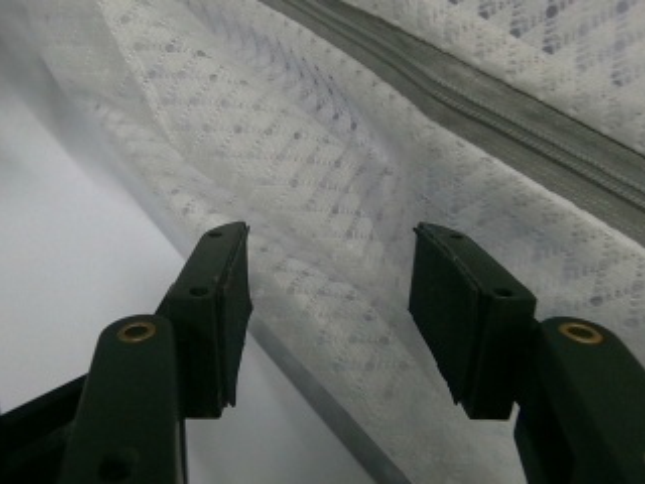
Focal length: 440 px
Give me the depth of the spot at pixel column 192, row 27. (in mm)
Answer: Roughly 138 millimeters.
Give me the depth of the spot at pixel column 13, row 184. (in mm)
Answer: Roughly 135 millimeters.
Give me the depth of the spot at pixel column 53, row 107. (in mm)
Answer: Roughly 146 millimeters.
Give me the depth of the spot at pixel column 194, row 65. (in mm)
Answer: Roughly 125 millimeters.
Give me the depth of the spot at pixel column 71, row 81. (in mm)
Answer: Roughly 144 millimeters.
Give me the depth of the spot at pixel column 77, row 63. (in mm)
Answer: Roughly 142 millimeters.
